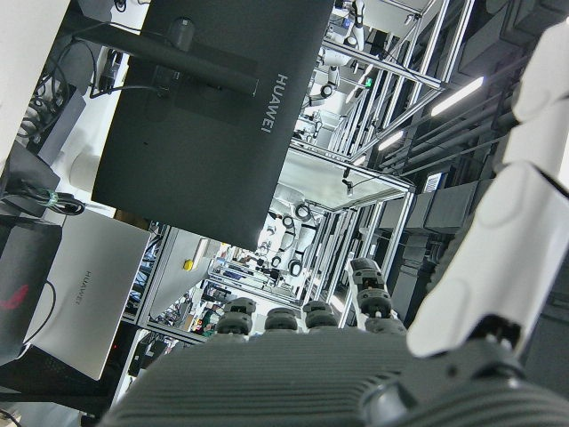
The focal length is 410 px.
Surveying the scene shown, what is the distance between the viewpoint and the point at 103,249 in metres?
0.862

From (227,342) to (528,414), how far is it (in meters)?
0.074

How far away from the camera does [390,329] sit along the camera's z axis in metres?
0.178

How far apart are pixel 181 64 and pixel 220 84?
66mm

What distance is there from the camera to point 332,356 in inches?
4.27

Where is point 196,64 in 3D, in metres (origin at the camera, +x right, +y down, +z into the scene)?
(-0.141, -0.241, 0.653)

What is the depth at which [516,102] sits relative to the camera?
0.359 ft

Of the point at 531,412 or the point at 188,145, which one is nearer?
the point at 531,412

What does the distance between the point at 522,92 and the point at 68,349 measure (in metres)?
0.965

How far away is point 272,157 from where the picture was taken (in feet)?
2.434

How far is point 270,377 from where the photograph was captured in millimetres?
101

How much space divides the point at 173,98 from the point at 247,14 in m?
0.201

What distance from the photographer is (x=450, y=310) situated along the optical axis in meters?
0.094

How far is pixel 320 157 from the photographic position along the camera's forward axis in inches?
89.77

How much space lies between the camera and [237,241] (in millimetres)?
748

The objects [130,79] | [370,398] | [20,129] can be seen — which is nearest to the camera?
[370,398]

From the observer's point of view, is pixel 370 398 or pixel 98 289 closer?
pixel 370 398

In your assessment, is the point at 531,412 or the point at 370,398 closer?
the point at 531,412

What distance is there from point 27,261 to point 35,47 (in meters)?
0.373

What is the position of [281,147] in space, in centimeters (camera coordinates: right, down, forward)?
(-0.8, -12.5, 74.5)

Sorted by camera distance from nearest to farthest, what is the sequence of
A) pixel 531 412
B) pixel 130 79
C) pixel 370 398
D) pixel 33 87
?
1. pixel 531 412
2. pixel 370 398
3. pixel 33 87
4. pixel 130 79

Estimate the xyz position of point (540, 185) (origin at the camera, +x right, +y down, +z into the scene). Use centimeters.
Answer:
(5.6, -0.7, 9.1)

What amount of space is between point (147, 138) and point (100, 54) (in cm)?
23.2
